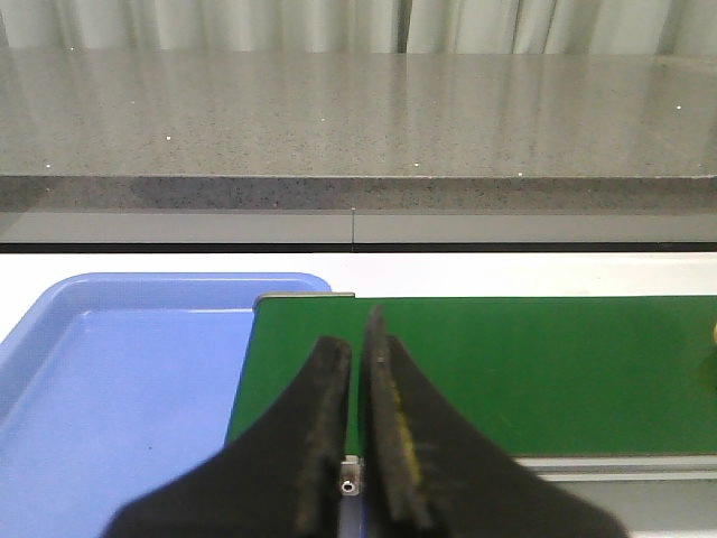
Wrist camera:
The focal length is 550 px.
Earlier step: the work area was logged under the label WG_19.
Estimate how far from the lens the point at (191, 256) is. In centimeters, please. Leave out the unit.
61.7
Depth estimate for the blue tray seen at (113, 392), please. In centimeters, please. Leave out the unit.
43.2
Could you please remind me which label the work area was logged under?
WG_19
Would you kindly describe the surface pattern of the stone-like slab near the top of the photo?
It is greyish-brown with fine speckles and a few small pale flecks.
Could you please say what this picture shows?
A dark, blurry gripper is held over a green rectangular surface and a light blue tray, with a speckled grey slab behind them.
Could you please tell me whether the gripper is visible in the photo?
Yes, it is.
What is the depth separation between the point at (694, 457) and the point at (575, 155), the farther of the two in centimeters? Leave out the unit.
32.9
